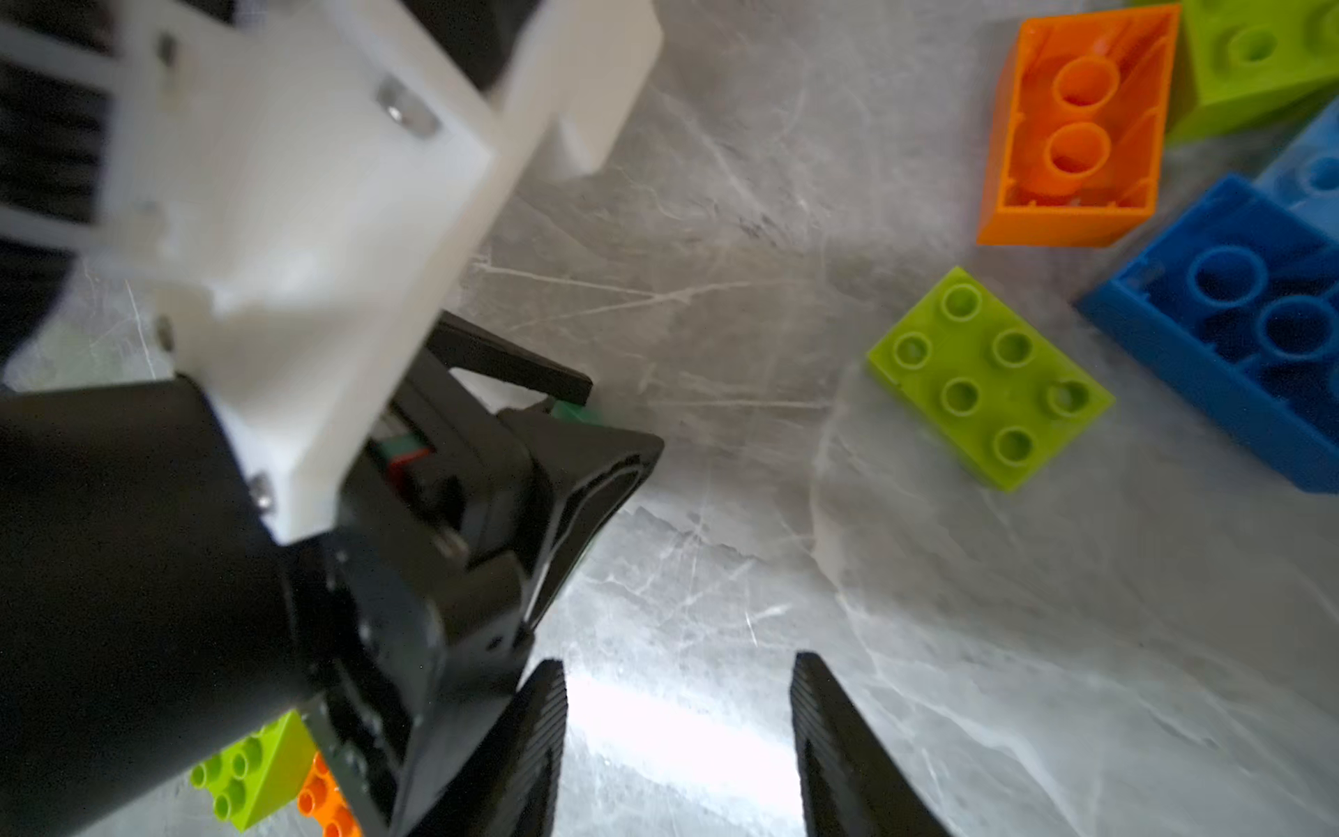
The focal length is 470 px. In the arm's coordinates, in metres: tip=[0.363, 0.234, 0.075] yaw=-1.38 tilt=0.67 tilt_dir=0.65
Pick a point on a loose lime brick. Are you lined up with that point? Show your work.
Loose lime brick: at (989, 376)
Spot straight below the gripper: (732, 606)
Offset right in the image ≈ 0.071 m
Offset up in the image ≈ 0.064 m
Image right, in the arm's axes = (cos(yaw), sin(yaw)) = (cos(-1.38), sin(-1.38)) = (0.190, -0.982)
Image up, in the arm's axes = (-sin(yaw), cos(yaw)) = (0.982, 0.190)
Move = offset right · image right + offset up · image up = 0.071 · (0.190, -0.982) + 0.064 · (0.982, 0.190) = (0.076, -0.058) m
Target = tip + move = (0.363, 0.234) + (0.076, -0.058) = (0.439, 0.176) m
Length of the move = √(0.076² + (-0.058)²) = 0.096 m
Lined up (within 0.02 m)? 0.096 ≥ 0.02, so no
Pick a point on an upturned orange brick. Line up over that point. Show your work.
Upturned orange brick: at (1076, 133)
Spot straight below the gripper: (732, 606)
Offset right in the image ≈ 0.093 m
Offset up in the image ≈ 0.118 m
Image right, in the arm's axes = (cos(yaw), sin(yaw)) = (cos(-1.38), sin(-1.38)) = (0.190, -0.982)
Image up, in the arm's axes = (-sin(yaw), cos(yaw)) = (0.982, 0.190)
Move = offset right · image right + offset up · image up = 0.093 · (0.190, -0.982) + 0.118 · (0.982, 0.190) = (0.134, -0.069) m
Target = tip + move = (0.363, 0.234) + (0.134, -0.069) = (0.497, 0.165) m
Length of the move = √(0.134² + (-0.069)²) = 0.151 m
Lined up already (within 0.02 m)? 0.151 ≥ 0.02, so no
